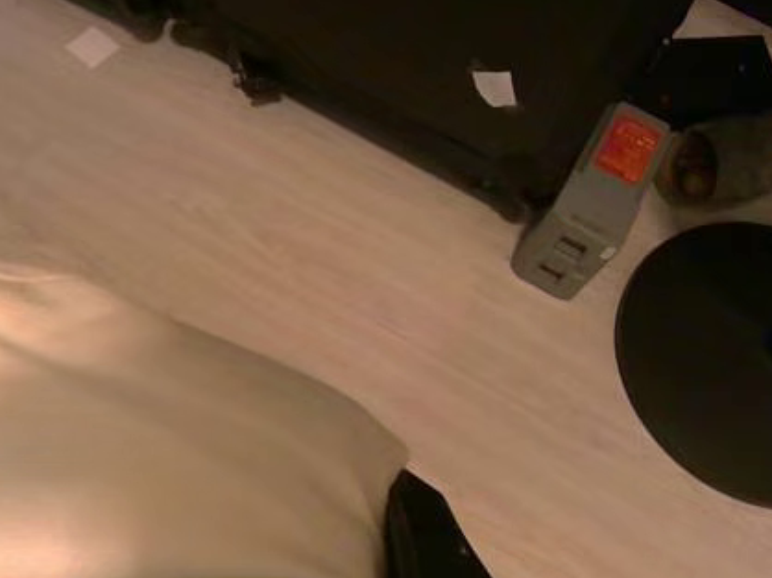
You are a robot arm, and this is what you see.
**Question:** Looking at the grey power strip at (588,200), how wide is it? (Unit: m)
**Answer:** To fit around the grey power strip at (588,200), the fingers should spread 0.072 m.

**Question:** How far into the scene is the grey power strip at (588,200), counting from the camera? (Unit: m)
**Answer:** The grey power strip at (588,200) lies at roughly 0.705 m from the camera.

